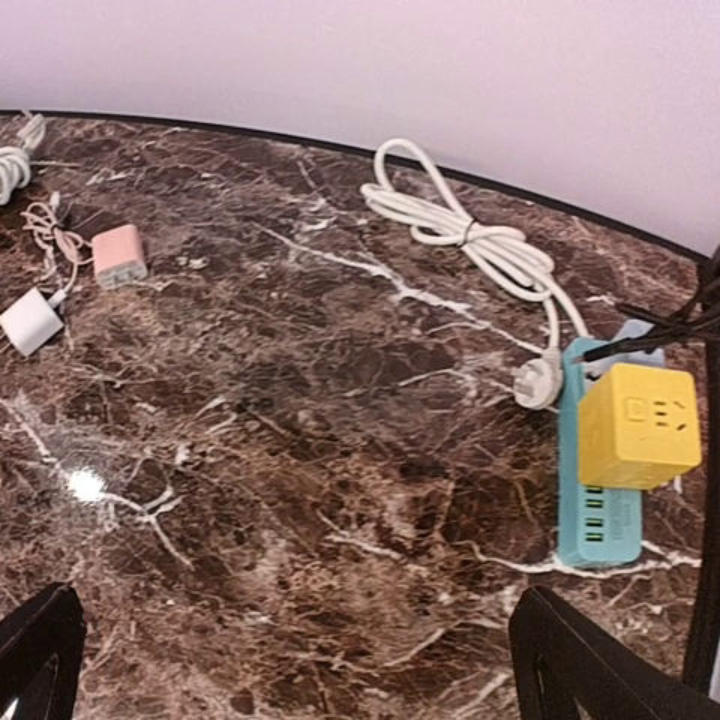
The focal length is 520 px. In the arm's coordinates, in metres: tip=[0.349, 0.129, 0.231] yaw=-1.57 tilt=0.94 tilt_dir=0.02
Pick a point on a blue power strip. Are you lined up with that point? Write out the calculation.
Blue power strip: pixel (600, 518)
Spot straight below the gripper: (314, 619)
Gap right in the picture ≈ 0.183 m
Gap up in the picture ≈ 0.045 m
Picture right, in the arm's axes = (cos(yaw), sin(yaw)) = (cos(-1.57), sin(-1.57)) = (0.001, -1.000)
Picture up, in the arm's axes = (-sin(yaw), cos(yaw)) = (1.000, 0.001)
Move = gap right × picture right + gap up × picture up = 0.183 × (0.001, -1.000) + 0.045 × (1.000, 0.001) = (0.045, -0.183) m
Goal = tip + move = (0.349, 0.129) + (0.045, -0.183) = (0.394, -0.054) m
Distance to move = √(0.045² + (-0.183)²) = 0.188 m
Lined up (within 0.02 m)? 0.188 ≥ 0.02, so no
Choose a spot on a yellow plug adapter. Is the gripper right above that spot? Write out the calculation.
Yellow plug adapter: pixel (639, 438)
Spot straight below the gripper: (314, 619)
Gap right in the picture ≈ 0.183 m
Gap up in the picture ≈ 0.077 m
Picture right, in the arm's axes = (cos(yaw), sin(yaw)) = (cos(-1.57), sin(-1.57)) = (0.001, -1.000)
Picture up, in the arm's axes = (-sin(yaw), cos(yaw)) = (1.000, 0.001)
Move = gap right × picture right + gap up × picture up = 0.183 × (0.001, -1.000) + 0.077 × (1.000, 0.001) = (0.077, -0.183) m
Goal = tip + move = (0.349, 0.129) + (0.077, -0.183) = (0.426, -0.054) m
Distance to move = √(0.077² + (-0.183)²) = 0.199 m
Lined up (within 0.02 m)? 0.199 ≥ 0.02, so no
